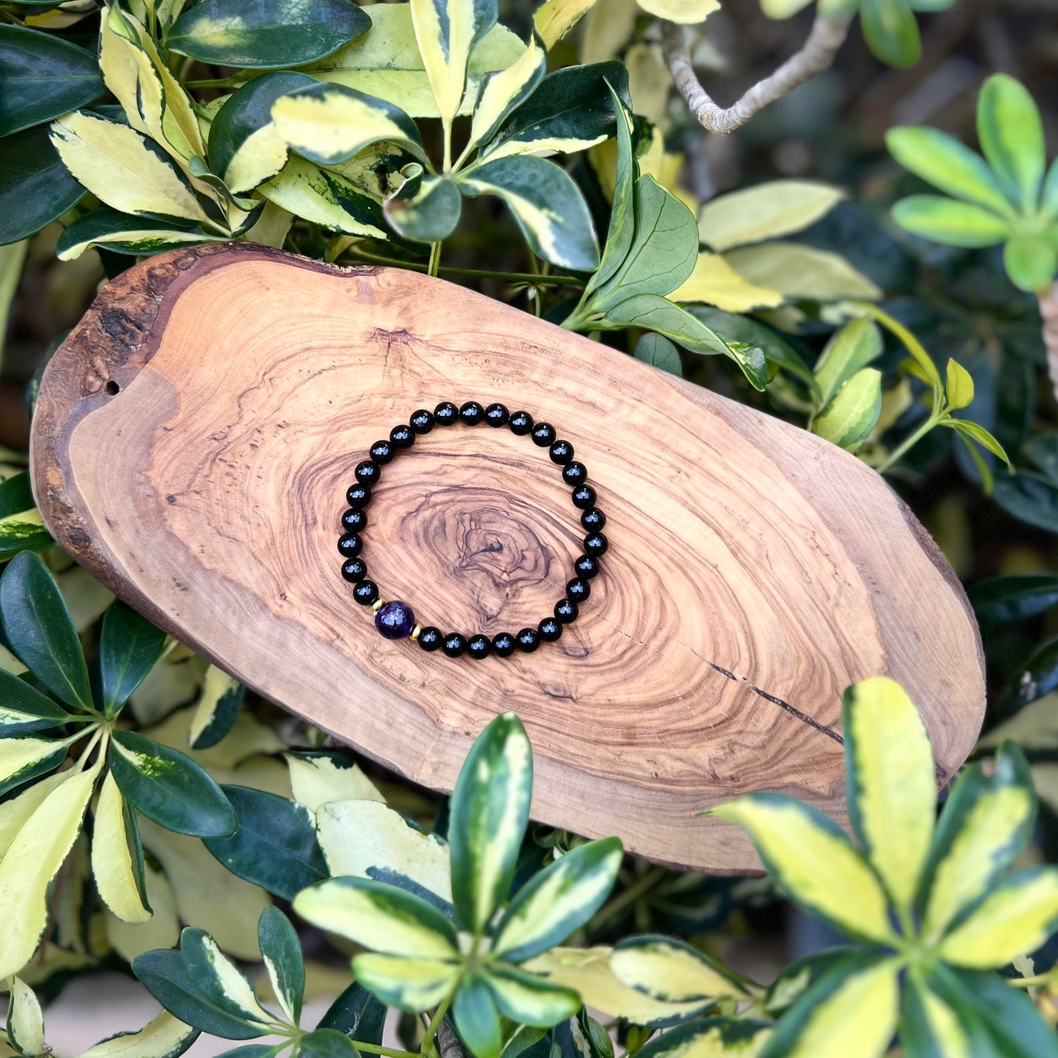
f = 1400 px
- The live edge wood slab at pixel (491,542) — depth, in cm?
- 42.4cm
- Is point (963,627) farther from the camera than the variegated green and yellow leaf at pixel (489,819)? Yes or no?
- yes
- Can you measure the twig at pixel (763,89) to the live edge wood slab at pixel (491,542), in cm?
- 15.1cm
- Estimate how far from the lens the dark green leaf at pixel (187,996) is. (in cm)
- 39.3cm
- nearer the camera? the yellow leaf at pixel (891,782) or the beaded bracelet
- the yellow leaf
- Tell me the distance from the viewpoint to the twig at pixel (763,89). (in cm)
- 37.7cm
